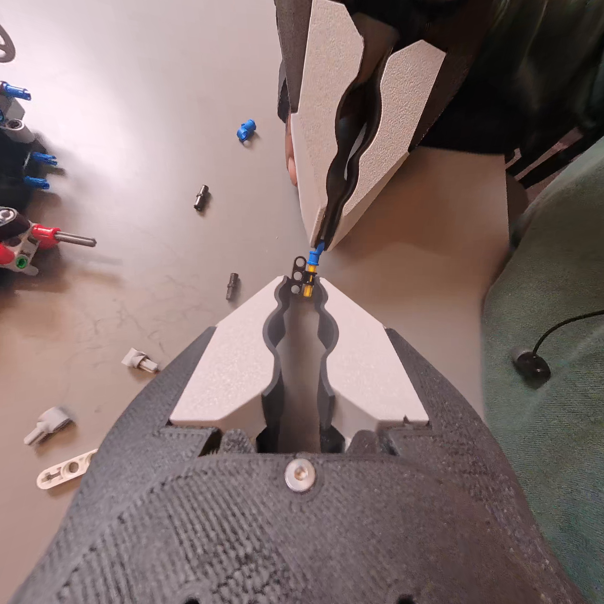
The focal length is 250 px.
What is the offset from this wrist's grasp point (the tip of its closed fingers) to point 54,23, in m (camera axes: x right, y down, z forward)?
(-0.161, -0.167, 0.012)

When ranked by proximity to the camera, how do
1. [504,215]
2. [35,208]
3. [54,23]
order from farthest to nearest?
1. [504,215]
2. [54,23]
3. [35,208]

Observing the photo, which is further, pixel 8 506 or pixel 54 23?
pixel 54 23

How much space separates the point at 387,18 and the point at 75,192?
0.596 feet

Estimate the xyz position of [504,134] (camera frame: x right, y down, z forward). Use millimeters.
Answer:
(188, -155, 235)

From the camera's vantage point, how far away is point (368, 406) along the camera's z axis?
0.067 m

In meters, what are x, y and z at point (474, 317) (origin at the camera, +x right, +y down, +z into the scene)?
(0.130, 0.012, 0.192)

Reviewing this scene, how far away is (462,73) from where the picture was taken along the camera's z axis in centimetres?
11.7

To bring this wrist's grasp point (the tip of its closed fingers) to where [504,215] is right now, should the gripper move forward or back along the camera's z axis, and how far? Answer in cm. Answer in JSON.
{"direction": "forward", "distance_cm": 7.7}

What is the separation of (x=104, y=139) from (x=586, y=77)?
13.87 inches

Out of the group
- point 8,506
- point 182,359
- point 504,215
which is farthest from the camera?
point 504,215

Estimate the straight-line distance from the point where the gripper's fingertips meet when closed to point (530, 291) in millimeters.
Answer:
152

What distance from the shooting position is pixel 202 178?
0.539 feet

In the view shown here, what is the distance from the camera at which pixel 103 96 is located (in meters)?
0.161

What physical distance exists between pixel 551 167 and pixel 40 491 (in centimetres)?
86.6

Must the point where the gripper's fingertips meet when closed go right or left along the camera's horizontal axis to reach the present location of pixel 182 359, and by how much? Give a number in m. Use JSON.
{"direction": "left", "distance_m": 0.038}

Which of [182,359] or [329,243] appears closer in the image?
[182,359]

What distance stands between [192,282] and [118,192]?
0.227ft

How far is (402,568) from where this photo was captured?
0.129 feet

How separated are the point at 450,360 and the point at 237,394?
0.162 m

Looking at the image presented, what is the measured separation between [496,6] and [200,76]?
0.202 meters

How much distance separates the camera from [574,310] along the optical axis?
0.478 ft

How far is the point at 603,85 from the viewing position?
0.193 metres

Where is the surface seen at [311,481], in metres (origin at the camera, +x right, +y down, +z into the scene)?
(0.002, 0.036, 0.051)

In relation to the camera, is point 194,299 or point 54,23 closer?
point 194,299

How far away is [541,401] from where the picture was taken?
5.76 inches

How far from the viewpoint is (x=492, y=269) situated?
209 millimetres
